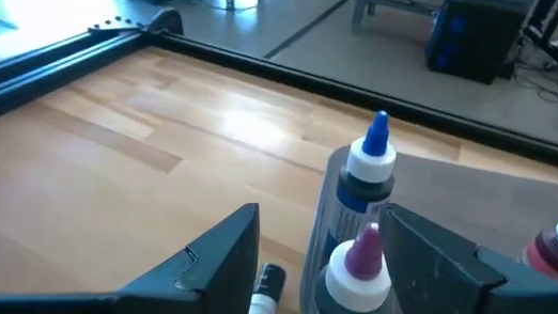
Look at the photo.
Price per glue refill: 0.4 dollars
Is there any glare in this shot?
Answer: Yes, a bright patch of light reflects off the tabletop.
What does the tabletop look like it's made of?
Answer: Wood
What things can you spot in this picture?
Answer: Bottles with pointed tips, a grey tray, a table, gripper fingers
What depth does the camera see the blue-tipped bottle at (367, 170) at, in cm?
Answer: 20.4
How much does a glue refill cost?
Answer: A glue refill costs 0.4 dollars.
